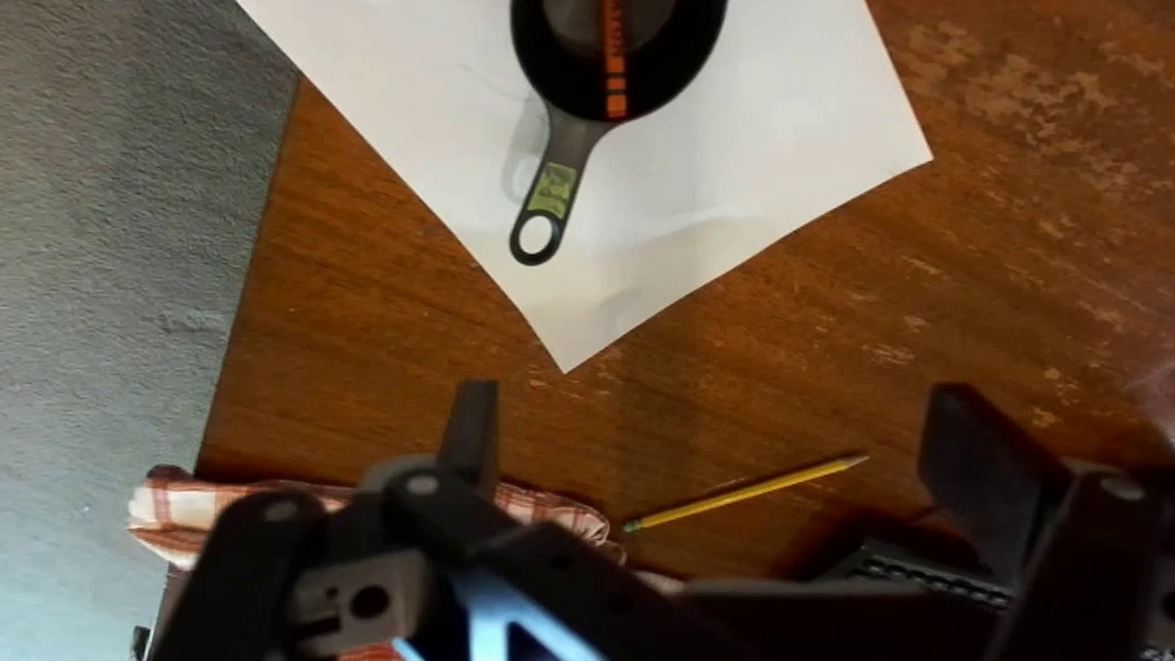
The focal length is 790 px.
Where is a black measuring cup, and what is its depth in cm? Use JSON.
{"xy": [568, 45], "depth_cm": 34.3}
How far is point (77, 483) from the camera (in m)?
1.608
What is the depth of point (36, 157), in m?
1.161
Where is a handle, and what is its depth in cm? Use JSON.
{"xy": [549, 200], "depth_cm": 35.3}
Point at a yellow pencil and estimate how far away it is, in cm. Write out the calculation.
Location: (823, 470)
Endpoints: (623, 528), (867, 456)
Size in pixels = √((867 - 623)² + (528 - 456)²) = 254 px
Real size ≈ 17.1 cm
Depth = focal length × real size / size in pixels = 790 × 17.1 / 254 = 53.2 cm
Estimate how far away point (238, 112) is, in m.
1.137
